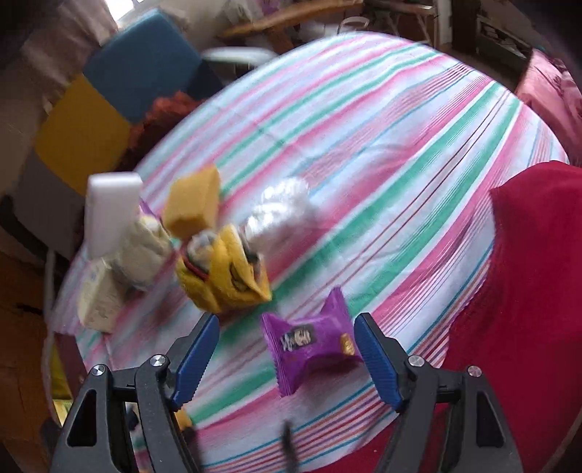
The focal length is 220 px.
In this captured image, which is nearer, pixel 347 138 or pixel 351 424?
pixel 351 424

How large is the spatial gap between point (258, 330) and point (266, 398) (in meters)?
0.057

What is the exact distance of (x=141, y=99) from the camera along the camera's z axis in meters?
0.548

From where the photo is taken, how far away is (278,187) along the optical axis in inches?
6.83

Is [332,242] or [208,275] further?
[332,242]

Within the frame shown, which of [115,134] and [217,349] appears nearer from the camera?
[217,349]

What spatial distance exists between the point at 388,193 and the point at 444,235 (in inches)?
2.31

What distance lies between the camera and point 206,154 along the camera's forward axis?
27.1 centimetres

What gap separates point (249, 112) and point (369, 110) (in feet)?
0.554

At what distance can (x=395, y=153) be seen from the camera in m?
0.178

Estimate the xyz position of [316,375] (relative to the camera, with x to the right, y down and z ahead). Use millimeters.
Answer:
(21, 86, 141)

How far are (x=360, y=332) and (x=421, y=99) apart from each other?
277 mm

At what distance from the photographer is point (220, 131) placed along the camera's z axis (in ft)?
0.918

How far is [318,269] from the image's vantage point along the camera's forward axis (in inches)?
6.65

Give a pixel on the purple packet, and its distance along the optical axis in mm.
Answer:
(309, 344), 120 mm

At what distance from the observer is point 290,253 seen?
0.594 feet

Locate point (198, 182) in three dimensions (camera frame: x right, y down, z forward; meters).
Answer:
(-0.089, -0.072, 0.206)

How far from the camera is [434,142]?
167mm
